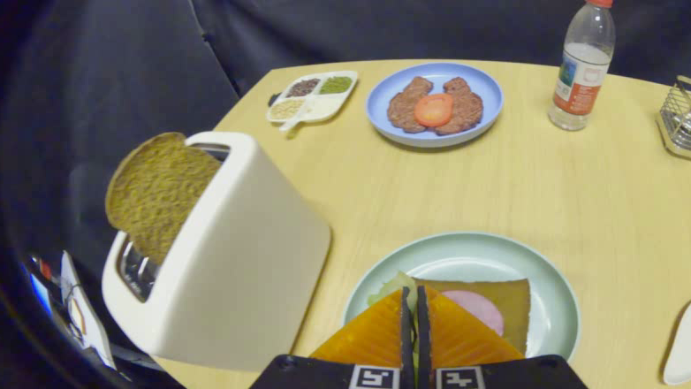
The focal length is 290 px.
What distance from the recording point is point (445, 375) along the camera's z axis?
0.06 metres

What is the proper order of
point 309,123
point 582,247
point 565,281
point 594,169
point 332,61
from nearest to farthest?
point 565,281
point 582,247
point 594,169
point 309,123
point 332,61

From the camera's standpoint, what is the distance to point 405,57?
0.61m

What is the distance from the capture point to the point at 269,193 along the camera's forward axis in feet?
0.69

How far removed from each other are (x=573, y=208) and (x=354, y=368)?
11.67 inches

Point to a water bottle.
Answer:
[583, 65]

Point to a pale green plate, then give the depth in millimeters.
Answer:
(557,286), 184 millimeters

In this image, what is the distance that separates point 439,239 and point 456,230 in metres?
0.04

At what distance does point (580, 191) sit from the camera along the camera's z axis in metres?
0.24

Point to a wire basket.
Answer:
(687, 118)

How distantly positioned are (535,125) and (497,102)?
0.223ft

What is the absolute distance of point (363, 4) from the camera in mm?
520

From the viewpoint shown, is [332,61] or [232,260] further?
[332,61]

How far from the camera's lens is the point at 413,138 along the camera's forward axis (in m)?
0.34

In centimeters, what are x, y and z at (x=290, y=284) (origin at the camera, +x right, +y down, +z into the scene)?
(-5.4, 9.2, 24.3)

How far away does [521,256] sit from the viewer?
0.21 meters

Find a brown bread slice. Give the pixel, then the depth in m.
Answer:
[512,296], 0.195 m

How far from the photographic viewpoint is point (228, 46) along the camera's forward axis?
70.2cm

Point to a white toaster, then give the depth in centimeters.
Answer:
(236, 268), 18.6 centimeters

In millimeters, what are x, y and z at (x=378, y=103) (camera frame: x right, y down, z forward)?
(47, -160, 419)

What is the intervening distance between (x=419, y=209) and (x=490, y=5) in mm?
526

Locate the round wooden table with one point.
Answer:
(599, 197)

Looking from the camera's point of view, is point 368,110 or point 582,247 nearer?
point 582,247
